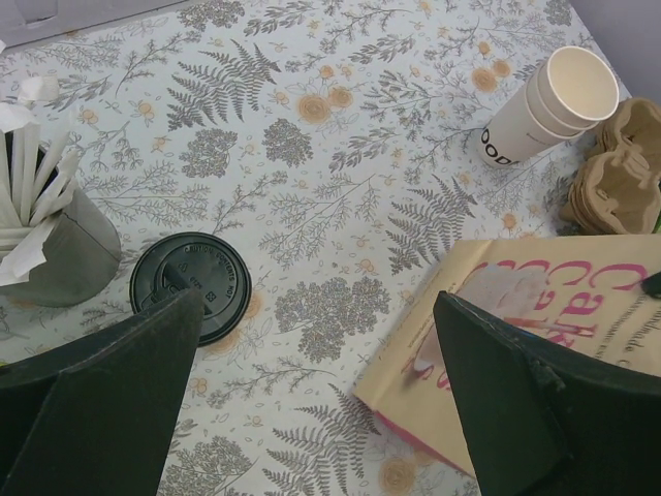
<question>A person stands opposite the camera, facing it. Is 'reach right from the white paper cup at (579, 90)' the right advice for getting the lid at (198, 260)? Format: JSON</question>
<answer>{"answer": "yes"}</answer>
<question>In which direction, right or left, would the lid at (198, 260) travel across the frame if it were taken away from the middle? Format: JSON</question>
<answer>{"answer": "left"}</answer>
<question>If I draw an arrow from the gripper to the white paper cup at (579, 90), does it point right or left? Format: JSON</question>
<answer>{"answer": "right"}</answer>
